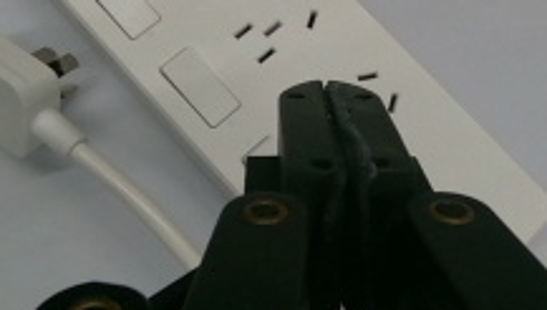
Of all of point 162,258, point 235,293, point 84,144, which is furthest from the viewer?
point 162,258

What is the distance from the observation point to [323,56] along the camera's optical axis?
204 mm

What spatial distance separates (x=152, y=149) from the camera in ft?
0.706

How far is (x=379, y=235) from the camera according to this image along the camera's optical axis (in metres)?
0.082

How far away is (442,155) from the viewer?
0.200m

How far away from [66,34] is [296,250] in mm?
187

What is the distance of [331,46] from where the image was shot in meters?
0.205

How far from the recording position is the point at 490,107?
0.759 feet

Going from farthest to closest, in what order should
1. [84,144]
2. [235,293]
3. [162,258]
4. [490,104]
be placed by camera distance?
[490,104], [162,258], [84,144], [235,293]

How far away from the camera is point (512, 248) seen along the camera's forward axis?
6.9 cm

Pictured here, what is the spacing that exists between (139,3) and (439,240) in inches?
6.42

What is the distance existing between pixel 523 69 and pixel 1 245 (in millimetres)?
224

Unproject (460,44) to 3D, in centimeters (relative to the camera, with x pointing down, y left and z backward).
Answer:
(-4.9, -8.2, -23.7)

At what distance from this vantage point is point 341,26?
0.681 feet

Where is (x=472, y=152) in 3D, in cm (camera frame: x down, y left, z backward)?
(-0.1, -7.4, -20.1)

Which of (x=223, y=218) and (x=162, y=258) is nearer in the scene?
(x=223, y=218)

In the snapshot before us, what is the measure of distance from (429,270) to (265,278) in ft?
0.070

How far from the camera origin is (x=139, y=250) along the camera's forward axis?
20.7 cm

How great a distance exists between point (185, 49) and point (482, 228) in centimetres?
14.7

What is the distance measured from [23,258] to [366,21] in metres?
0.155

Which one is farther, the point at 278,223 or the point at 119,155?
the point at 119,155

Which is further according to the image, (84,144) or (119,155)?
(119,155)

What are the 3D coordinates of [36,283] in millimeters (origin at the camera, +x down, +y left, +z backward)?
(46, 85, -201)
